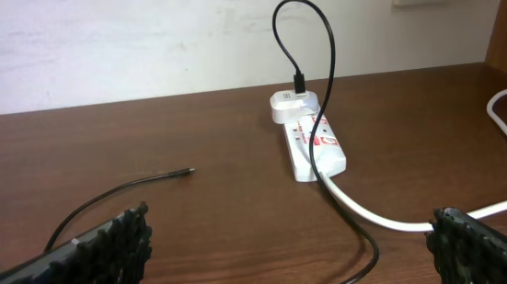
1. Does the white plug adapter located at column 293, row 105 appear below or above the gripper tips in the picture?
above
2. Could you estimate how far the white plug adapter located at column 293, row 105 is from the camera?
426 mm
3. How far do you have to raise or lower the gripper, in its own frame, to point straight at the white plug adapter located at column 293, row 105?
down: 89 mm
